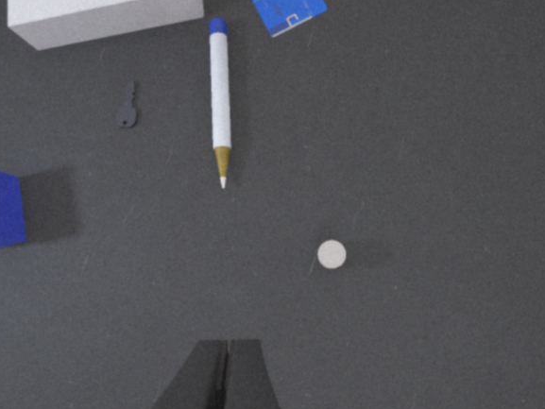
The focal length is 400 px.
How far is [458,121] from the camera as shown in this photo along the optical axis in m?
0.320

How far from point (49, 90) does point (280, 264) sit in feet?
0.886

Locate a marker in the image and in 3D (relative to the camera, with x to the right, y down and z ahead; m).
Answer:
(220,94), at (-0.043, -0.091, 0.334)

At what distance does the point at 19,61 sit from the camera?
15.03 inches

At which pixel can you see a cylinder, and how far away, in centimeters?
(332, 254), 29.2 centimeters

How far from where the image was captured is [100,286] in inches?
13.13

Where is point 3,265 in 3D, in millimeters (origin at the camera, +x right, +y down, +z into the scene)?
(-238, 54, 348)

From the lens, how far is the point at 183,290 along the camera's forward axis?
32.4 centimetres

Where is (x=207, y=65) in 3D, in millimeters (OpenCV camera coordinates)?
(-58, -123, 356)

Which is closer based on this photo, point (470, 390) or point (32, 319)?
point (470, 390)

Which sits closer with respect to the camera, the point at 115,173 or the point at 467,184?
the point at 467,184

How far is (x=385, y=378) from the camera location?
0.967ft

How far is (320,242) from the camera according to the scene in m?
0.317

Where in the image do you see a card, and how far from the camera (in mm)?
[285,4], 356 mm

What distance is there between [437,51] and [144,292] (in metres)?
0.312

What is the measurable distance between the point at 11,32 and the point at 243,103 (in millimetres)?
248

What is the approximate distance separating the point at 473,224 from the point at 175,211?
0.236 m

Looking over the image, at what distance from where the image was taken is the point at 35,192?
0.356m

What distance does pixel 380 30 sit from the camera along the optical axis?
0.341 meters

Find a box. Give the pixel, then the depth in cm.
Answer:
[96, 9], 33.8 cm
